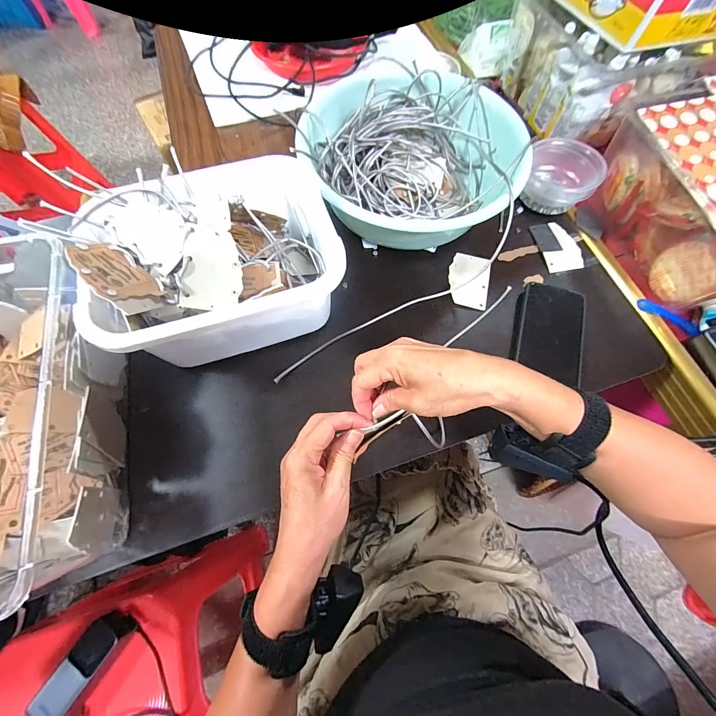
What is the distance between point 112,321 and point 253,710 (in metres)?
0.352

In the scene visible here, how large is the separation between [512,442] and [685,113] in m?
0.508

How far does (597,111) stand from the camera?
0.528m

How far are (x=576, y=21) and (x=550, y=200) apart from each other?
0.932 feet

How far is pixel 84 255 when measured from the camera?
0.295 meters

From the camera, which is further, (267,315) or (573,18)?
(573,18)

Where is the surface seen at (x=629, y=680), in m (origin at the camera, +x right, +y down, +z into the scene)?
(0.705, 0.837, 0.832)

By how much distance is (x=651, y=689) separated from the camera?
2.693 feet

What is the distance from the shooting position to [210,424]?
37.5 cm

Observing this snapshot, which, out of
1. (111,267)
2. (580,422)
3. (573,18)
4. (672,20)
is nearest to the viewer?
(580,422)

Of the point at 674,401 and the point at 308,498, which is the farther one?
the point at 674,401

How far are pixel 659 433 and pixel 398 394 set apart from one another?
7.90 inches

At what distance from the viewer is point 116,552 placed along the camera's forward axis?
0.327 meters

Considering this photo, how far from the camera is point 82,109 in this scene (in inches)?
65.51

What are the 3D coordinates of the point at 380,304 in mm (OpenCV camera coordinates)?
(32, -74, 444)

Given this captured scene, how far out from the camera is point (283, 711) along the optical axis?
9.76 inches

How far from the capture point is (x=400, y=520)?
472mm

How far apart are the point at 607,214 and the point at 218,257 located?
58.9cm

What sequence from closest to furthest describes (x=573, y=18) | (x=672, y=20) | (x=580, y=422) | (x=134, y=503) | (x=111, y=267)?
(x=580, y=422), (x=111, y=267), (x=134, y=503), (x=672, y=20), (x=573, y=18)

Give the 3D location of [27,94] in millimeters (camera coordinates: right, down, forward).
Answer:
(-1136, -906, 1101)

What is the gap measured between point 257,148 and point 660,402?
796 mm

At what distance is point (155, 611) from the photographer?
0.543m

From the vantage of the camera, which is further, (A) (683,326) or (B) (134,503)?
(A) (683,326)
